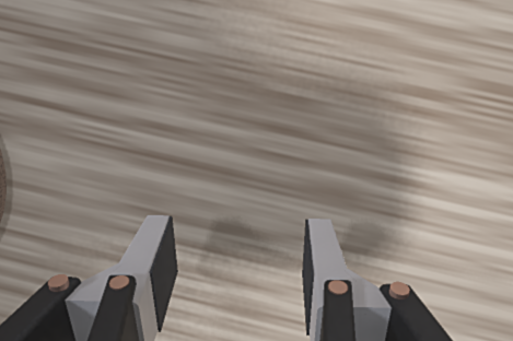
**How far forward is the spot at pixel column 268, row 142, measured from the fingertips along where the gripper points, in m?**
0.028m

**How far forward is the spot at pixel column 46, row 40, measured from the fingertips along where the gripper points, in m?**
0.047m

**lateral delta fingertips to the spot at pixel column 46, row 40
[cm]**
left 7.2cm

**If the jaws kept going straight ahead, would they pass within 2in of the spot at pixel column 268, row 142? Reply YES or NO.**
YES

